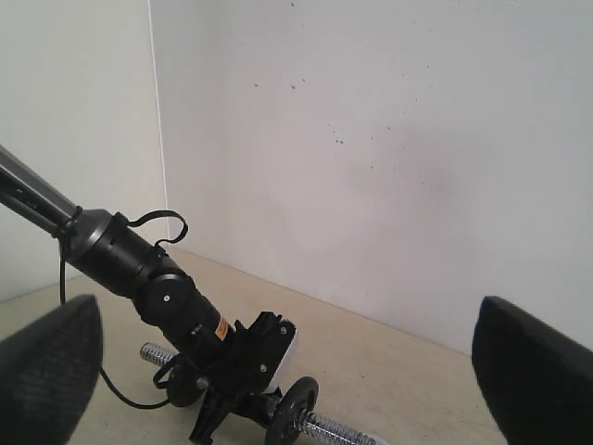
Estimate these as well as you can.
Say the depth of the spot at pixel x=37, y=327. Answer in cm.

10 cm.

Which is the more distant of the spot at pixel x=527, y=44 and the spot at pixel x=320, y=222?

The spot at pixel x=320, y=222.

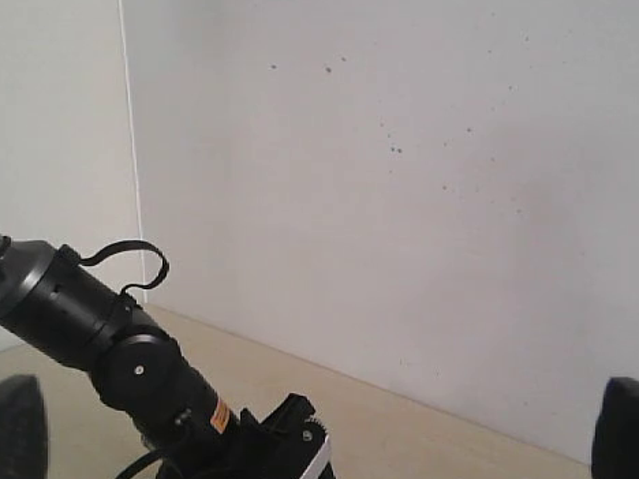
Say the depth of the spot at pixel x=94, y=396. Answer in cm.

88 cm.

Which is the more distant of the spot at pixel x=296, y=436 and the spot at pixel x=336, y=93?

The spot at pixel x=336, y=93.

